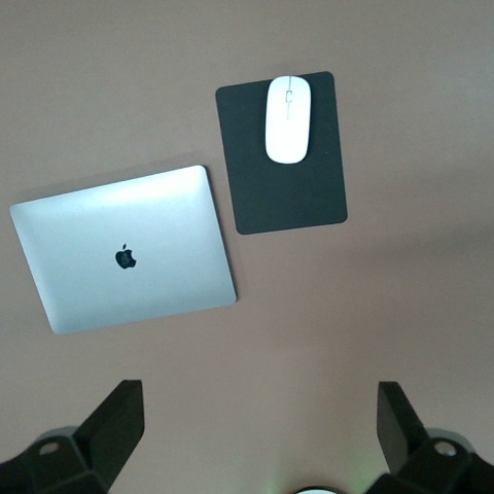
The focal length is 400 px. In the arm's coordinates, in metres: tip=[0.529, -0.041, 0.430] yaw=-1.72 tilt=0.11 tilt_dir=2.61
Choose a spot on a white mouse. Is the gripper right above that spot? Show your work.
White mouse: pixel (288, 117)
Spot straight below the gripper: (290, 236)
Gap right in the picture ≈ 0.001 m
Gap up in the picture ≈ 0.165 m
Picture right, in the arm's axes = (cos(yaw), sin(yaw)) = (cos(-1.72), sin(-1.72)) = (-0.149, -0.989)
Picture up, in the arm's axes = (-sin(yaw), cos(yaw)) = (0.989, -0.149)
Move = gap right × picture right + gap up × picture up = 0.001 × (-0.149, -0.989) + 0.165 × (0.989, -0.149) = (0.163, -0.026) m
New position = tip + move = (0.529, -0.041) + (0.163, -0.026) = (0.692, -0.067) m
Length of the move = √(0.163² + (-0.026)²) = 0.165 m
Lined up (within 0.02 m)? 0.165 ≥ 0.02, so no
